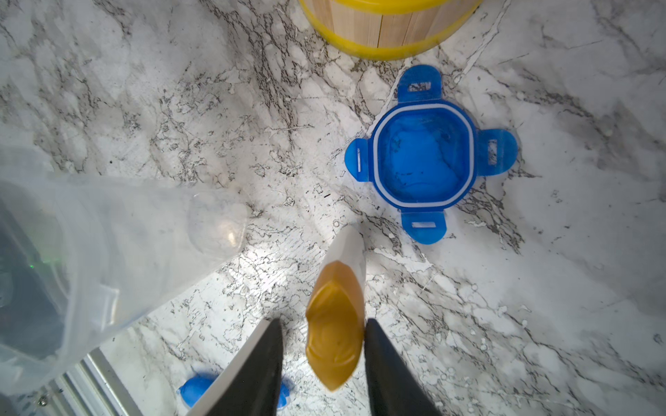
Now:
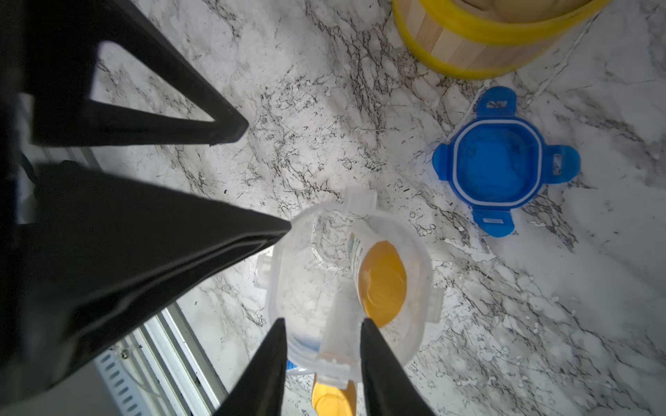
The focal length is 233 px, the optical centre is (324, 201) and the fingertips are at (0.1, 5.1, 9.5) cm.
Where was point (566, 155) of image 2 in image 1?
[503, 140]
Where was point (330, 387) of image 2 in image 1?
out of view
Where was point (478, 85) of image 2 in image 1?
[398, 65]
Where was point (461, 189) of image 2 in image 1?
[385, 190]
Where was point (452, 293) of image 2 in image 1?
[386, 310]
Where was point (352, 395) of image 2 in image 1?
out of view
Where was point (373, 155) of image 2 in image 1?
[287, 158]
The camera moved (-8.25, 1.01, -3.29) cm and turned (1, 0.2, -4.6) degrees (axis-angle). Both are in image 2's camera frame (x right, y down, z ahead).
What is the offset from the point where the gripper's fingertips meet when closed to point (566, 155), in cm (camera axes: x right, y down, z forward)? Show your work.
Match in image 1: (503, 140)
Lens distortion: small
Corrected for the turn = (503, 140) rotated by (-1, -0.2, 4.6) degrees = (505, 159)
Disparity in x = 505 - 566 = -61 px
Pixels from centre = 505 - 324 = 181 px
Depth = (focal length × move right - pixels from centre × move ahead) / disparity = (233 × (-8.25) - 181 × (-3.29)) / (-61) = (-1922.25 - (-595.49)) / (-61) = -1326.76 / (-61) = 21.8 cm
Right of the camera ≈ 22.7 cm
Down from the camera ≈ -4.0 cm
Offset = (right, down, depth) - fingertips = (22.7, -4.0, 21.8) - (0.1, 5.1, 9.5) = (22.6, -9.1, 12.3) cm
Between the fingers? no
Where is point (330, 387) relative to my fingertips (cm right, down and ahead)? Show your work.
Match in image 1: out of view, so can't triangulate
Estimated depth ≈ 13.2 cm
Right of the camera ≈ 0.3 cm
Down from the camera ≈ 9.9 cm
Offset = (right, down, depth) - fingertips = (0.3, 9.9, 13.2) - (0.1, 5.1, 9.5) = (0.2, 4.8, 3.7) cm
Between the fingers? no
